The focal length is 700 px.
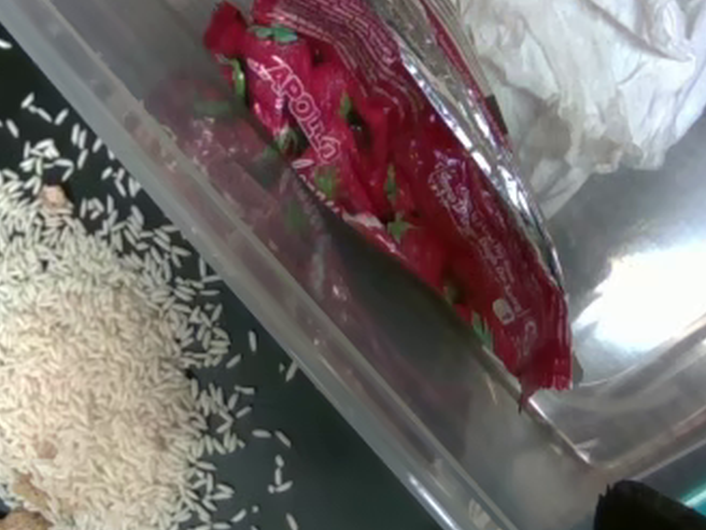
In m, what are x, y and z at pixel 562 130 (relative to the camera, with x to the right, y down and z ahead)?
(0.052, -0.034, 0.182)

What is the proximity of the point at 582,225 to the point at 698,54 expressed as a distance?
5.1cm

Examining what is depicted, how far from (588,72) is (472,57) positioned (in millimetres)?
29

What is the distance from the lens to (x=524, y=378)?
16.4 cm

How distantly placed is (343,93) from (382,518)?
0.134m

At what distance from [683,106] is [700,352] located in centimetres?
6.8

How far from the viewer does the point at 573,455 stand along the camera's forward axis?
21.3 cm

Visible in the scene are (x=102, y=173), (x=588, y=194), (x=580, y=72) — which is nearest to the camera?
(x=580, y=72)

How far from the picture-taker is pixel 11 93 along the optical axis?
0.749 feet

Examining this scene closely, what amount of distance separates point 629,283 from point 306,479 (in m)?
0.115

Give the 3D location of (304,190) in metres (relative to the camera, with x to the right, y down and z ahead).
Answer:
(-0.014, -0.020, 0.192)

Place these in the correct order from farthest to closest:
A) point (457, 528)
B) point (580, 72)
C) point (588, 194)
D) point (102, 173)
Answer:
point (102, 173) → point (588, 194) → point (580, 72) → point (457, 528)

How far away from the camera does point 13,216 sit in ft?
0.759

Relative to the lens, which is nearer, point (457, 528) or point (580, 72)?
point (457, 528)

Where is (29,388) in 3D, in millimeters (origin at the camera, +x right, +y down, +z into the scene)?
(-115, 44, 235)

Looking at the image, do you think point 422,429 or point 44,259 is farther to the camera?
point 44,259

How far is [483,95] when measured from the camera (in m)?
0.172

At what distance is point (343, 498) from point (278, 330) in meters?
0.125

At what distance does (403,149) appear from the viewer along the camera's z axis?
6.71 inches

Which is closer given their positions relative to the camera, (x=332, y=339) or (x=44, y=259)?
(x=332, y=339)

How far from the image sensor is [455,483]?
0.121 metres

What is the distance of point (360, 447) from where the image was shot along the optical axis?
8.88 inches

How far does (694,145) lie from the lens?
0.666ft
